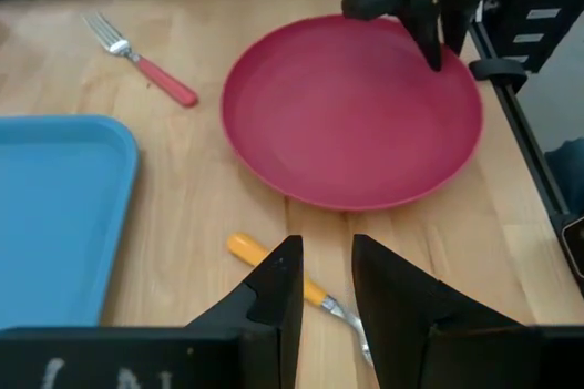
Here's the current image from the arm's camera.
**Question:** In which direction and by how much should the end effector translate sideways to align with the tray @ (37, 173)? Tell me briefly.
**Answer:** Around 0.266 meters to the left.

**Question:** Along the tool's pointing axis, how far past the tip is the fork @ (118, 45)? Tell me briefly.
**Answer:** Close to 0.374 meters.

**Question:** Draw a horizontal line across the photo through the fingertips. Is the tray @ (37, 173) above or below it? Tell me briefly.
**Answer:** The tray @ (37, 173) appears above the fingertips in the photo.

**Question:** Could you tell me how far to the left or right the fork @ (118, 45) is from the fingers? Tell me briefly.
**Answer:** Close to 0.228 meters to the left.

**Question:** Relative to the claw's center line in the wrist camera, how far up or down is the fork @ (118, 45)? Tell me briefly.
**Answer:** 0.076 meters up in the tool frame.

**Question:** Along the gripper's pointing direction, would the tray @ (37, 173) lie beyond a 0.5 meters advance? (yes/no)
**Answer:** No

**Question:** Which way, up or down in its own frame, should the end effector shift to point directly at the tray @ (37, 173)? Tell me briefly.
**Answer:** It's down.

